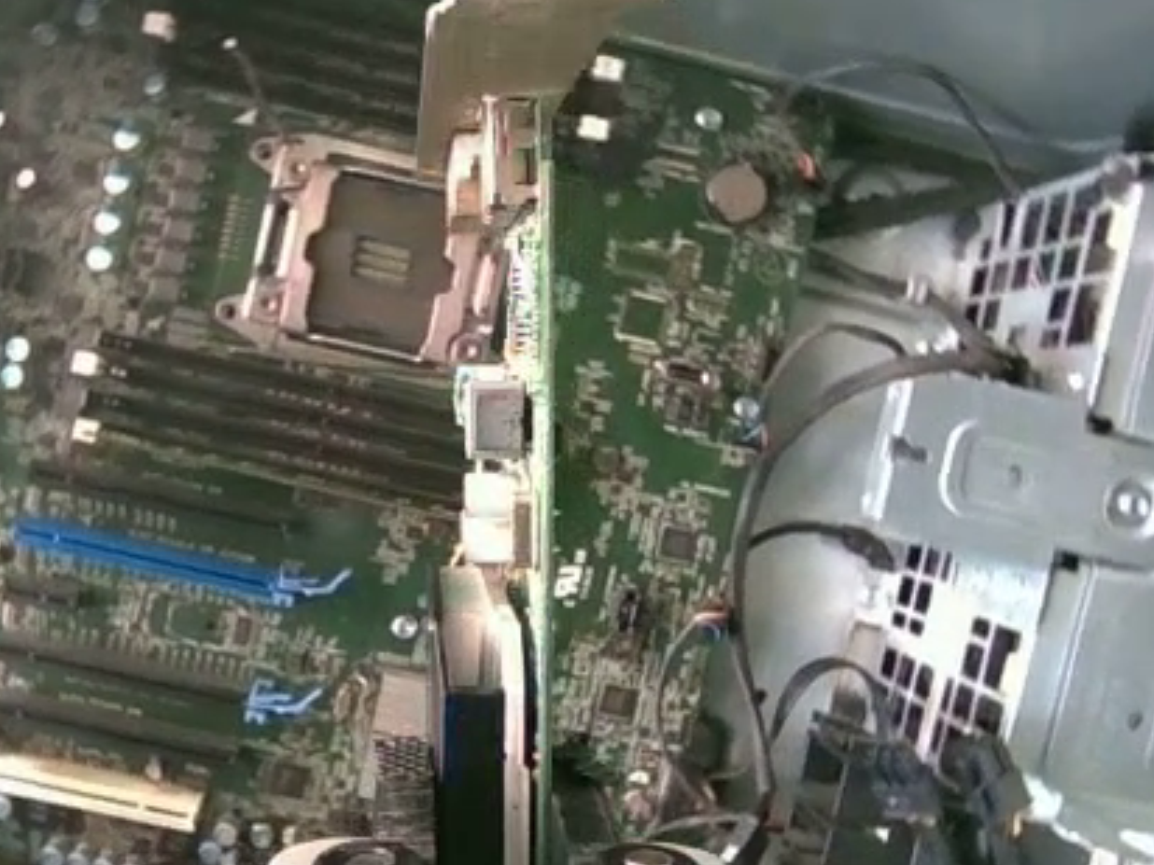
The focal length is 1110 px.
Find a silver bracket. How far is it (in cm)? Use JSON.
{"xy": [995, 468], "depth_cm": 30.8}
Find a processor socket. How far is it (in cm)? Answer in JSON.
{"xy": [362, 275], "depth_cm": 37.6}
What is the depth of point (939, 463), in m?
0.307
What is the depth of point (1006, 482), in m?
0.308
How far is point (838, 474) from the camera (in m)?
0.397
